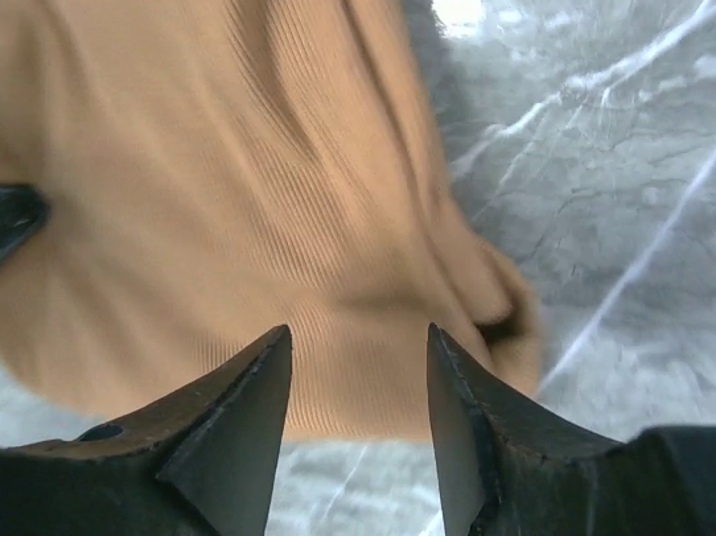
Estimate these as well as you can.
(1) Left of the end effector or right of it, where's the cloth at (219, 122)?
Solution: Left.
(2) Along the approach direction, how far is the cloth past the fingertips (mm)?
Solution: 60 mm.
